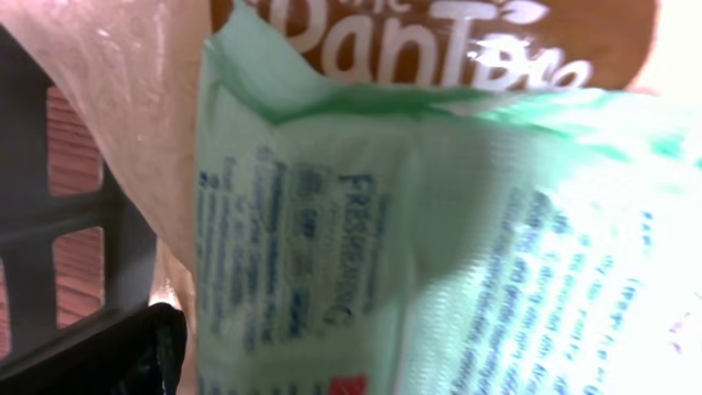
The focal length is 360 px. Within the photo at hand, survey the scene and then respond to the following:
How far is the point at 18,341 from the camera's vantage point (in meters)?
0.083

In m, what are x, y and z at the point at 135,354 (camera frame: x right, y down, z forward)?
(-0.048, 0.035, 0.078)

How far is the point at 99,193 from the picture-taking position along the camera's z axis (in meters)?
0.092

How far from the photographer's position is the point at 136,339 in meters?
0.078

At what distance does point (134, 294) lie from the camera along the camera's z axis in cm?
10.9

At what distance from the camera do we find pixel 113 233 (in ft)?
0.321

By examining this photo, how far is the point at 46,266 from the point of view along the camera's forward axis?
84mm

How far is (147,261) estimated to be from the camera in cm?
11.0

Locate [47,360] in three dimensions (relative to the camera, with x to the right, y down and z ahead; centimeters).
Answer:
(-5.4, 2.9, 6.3)

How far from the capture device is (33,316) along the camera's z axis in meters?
0.084

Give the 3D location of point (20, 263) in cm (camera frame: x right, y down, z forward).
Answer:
(-7.4, 1.5, 7.9)

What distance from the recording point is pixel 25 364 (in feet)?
0.279
